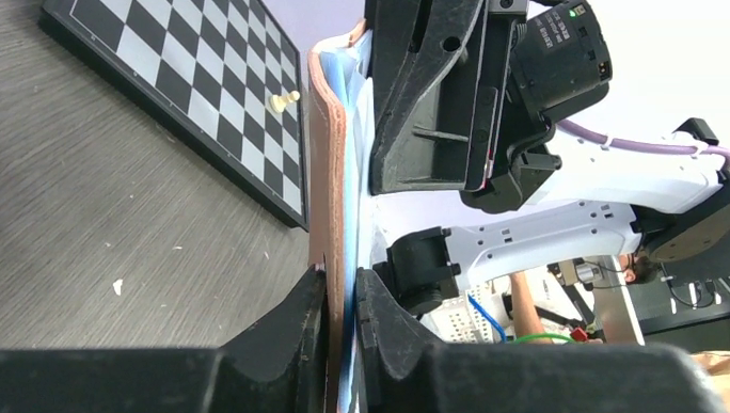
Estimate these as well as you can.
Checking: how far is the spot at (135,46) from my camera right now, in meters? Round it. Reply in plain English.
Along the camera's viewing axis, the spot at (135,46) is 0.34 m out.
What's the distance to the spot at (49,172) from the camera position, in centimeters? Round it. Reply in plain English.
The distance from the camera to the spot at (49,172) is 26 cm.
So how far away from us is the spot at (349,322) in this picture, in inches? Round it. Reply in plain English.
The spot at (349,322) appears at a camera distance of 5 in.
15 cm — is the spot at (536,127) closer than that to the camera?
No.
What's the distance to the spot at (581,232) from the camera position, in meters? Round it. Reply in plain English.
The spot at (581,232) has a depth from the camera of 0.49 m.
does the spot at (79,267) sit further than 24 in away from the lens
No.
